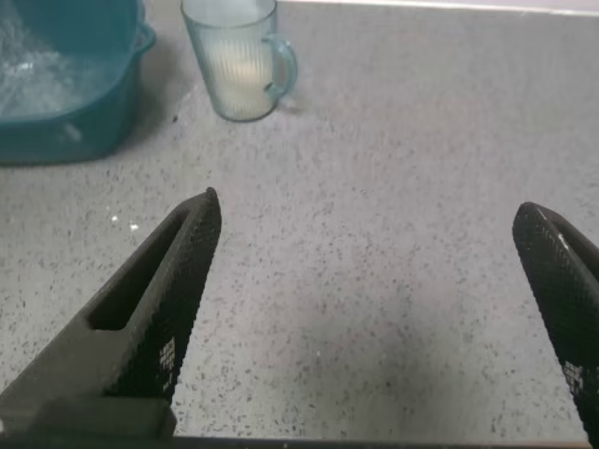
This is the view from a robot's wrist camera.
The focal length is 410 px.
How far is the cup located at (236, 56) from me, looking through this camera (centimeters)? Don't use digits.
Thirty-seven centimetres.

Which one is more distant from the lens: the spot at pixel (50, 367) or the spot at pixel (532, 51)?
The spot at pixel (532, 51).

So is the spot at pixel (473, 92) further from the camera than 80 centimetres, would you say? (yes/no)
No.

